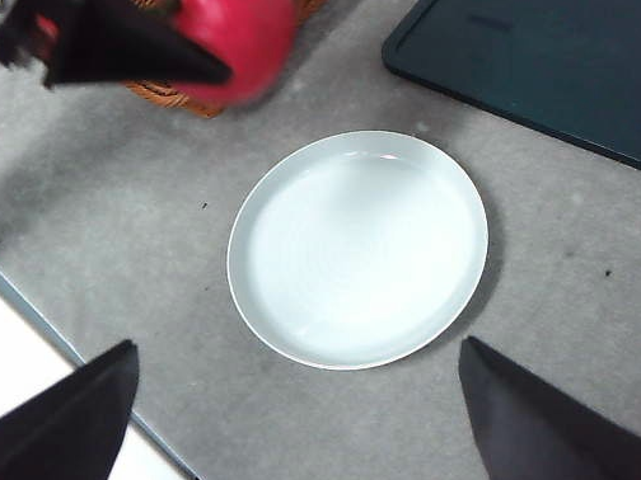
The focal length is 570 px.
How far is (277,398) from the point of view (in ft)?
1.256

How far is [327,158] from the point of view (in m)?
0.448

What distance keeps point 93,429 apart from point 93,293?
39.1cm

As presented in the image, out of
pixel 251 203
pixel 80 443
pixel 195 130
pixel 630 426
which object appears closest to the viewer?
pixel 80 443

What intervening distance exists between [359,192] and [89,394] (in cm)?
34.6

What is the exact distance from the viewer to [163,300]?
442 millimetres

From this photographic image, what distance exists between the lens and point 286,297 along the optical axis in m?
0.409

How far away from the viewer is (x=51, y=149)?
1.832 feet

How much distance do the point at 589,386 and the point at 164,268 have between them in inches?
12.09

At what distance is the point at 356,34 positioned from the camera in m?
0.511

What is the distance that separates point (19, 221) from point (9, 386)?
15.9 centimetres

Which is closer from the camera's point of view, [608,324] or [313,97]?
[608,324]

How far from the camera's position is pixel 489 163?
0.417 meters

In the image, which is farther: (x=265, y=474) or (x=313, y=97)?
(x=313, y=97)

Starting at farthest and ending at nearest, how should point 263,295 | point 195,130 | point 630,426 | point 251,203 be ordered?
point 195,130
point 251,203
point 263,295
point 630,426

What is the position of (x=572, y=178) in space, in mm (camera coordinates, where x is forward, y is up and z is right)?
(394, 42, 170)

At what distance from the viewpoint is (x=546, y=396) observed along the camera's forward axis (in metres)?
0.096

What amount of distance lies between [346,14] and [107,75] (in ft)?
1.051

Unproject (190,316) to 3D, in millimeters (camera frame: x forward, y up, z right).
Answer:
(429, -58, -98)

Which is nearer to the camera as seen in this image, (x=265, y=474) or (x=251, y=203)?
(x=265, y=474)

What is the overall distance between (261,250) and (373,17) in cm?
24.5

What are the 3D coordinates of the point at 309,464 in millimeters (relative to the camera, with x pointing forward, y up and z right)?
(359, -138, -7)

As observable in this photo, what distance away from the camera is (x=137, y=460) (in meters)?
0.391
